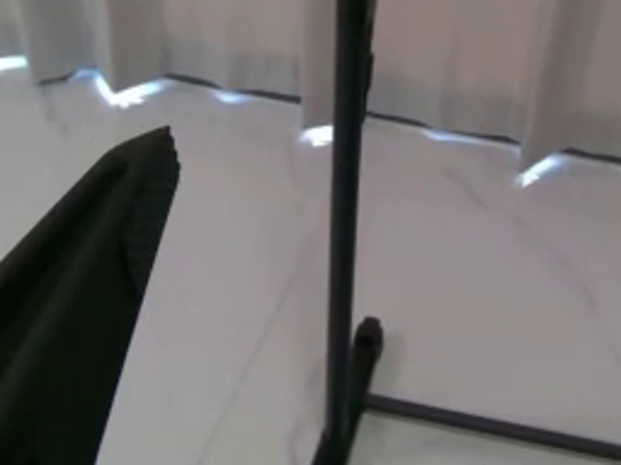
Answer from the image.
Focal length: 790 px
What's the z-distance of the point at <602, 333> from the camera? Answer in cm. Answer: ~110 cm
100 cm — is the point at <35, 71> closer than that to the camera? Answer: No
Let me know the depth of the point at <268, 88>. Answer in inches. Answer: ~61 in
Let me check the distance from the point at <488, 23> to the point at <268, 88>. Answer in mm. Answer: ~458 mm
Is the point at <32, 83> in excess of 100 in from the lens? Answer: No
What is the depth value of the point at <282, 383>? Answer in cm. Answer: ~103 cm
